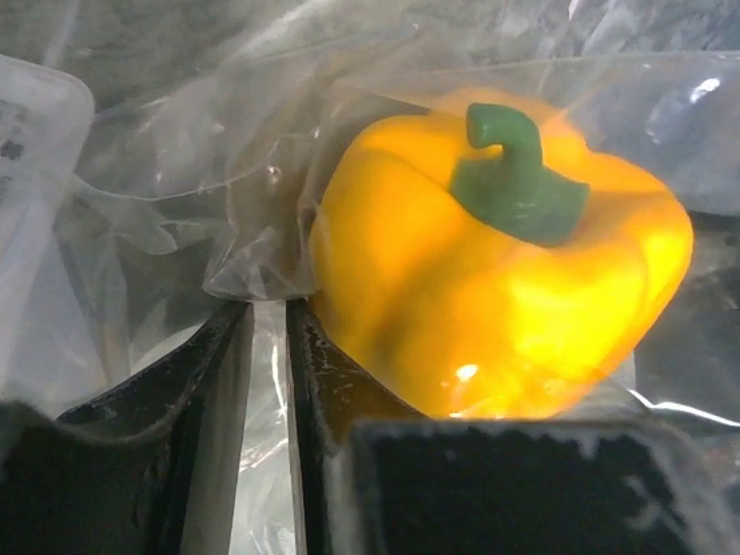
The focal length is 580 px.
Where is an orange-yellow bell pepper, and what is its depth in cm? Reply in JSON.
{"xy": [486, 288], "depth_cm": 9.7}
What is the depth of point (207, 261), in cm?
13.6
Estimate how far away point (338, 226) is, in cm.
11.5
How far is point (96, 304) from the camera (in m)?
0.126
